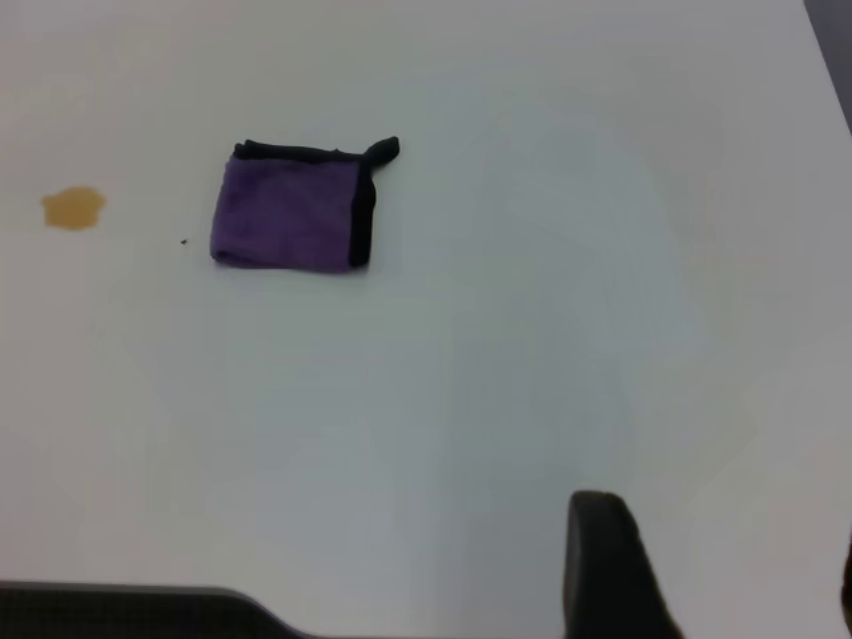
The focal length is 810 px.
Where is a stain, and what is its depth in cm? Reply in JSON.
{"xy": [75, 208], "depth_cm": 59.7}
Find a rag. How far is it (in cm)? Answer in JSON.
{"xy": [293, 208], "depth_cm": 58.2}
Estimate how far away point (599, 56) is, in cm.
69.1
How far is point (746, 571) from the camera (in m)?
0.47
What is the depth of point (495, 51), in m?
0.69
